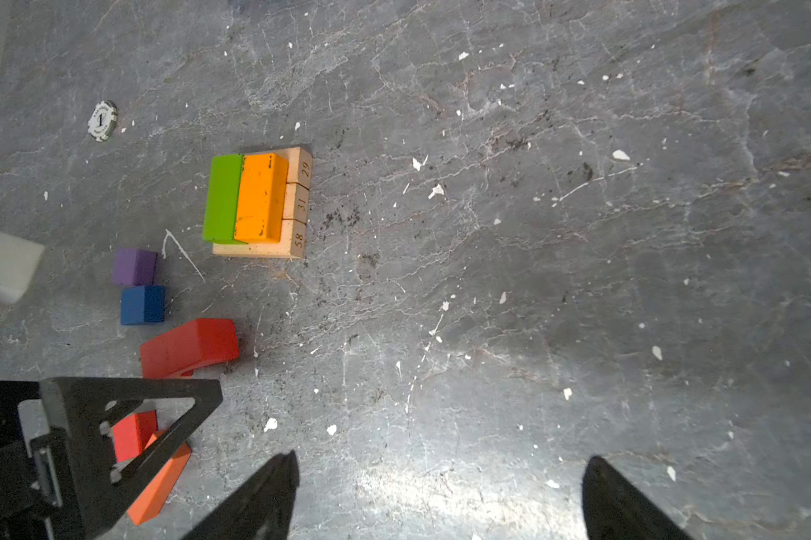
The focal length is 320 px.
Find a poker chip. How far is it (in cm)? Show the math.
Location: (102, 121)
Opposite edges: (94, 139), (112, 102)
Size in pixels = sqrt((112 - 94)^2 + (139 - 102)^2) = 41 px
True size ≈ 4.0 cm
Depth = focal length * true size / size in pixels = 320 * 4.0 / 41 = 31.2 cm
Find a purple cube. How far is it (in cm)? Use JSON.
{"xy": [134, 266], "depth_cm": 27.7}
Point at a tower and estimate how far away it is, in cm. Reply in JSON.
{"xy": [258, 203], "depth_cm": 22.4}
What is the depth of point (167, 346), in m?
0.233
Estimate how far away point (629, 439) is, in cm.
17.0
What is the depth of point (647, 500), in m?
0.074
